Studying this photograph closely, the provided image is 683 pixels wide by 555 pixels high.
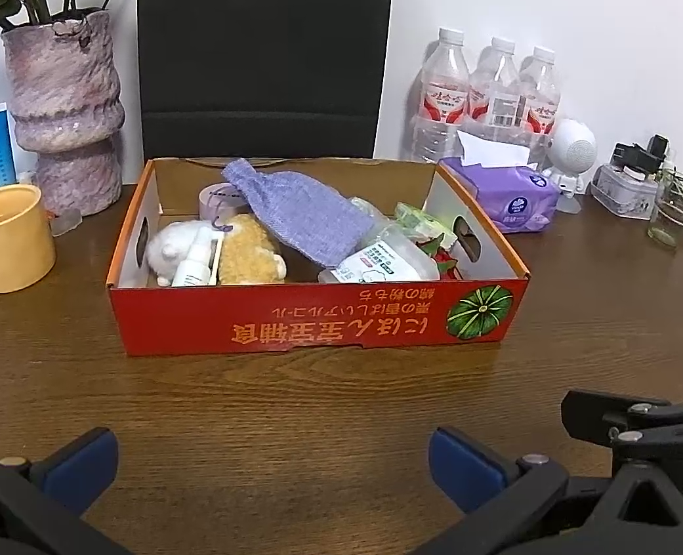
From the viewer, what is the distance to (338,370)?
1.212 ft

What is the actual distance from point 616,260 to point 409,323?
37.8 cm

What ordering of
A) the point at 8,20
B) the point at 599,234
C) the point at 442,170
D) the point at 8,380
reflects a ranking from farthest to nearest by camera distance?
the point at 599,234, the point at 442,170, the point at 8,20, the point at 8,380

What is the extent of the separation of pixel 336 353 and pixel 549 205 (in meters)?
0.36

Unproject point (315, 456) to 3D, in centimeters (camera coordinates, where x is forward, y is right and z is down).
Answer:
(30.4, -1.5, 11.6)

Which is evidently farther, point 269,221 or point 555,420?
point 269,221

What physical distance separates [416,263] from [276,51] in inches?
9.90

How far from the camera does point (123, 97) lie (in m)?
0.53

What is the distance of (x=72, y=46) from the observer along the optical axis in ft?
1.31

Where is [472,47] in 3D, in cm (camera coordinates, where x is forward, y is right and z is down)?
(59.6, 18.4, -30.9)

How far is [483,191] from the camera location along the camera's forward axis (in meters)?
0.53

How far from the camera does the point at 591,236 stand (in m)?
0.62

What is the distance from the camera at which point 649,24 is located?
1.954ft

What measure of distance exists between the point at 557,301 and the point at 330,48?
0.35 meters

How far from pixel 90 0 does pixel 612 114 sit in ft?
2.53

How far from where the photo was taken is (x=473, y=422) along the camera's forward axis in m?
0.34

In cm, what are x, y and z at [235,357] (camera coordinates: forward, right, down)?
(36.6, -8.0, 6.1)

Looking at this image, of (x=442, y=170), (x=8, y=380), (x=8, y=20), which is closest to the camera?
(x=8, y=380)

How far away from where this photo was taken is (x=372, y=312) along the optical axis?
365mm

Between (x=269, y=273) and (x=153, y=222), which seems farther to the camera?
(x=153, y=222)

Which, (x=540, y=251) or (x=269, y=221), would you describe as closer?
(x=269, y=221)

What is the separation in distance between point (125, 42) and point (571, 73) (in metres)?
0.62

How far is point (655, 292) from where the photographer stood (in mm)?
533
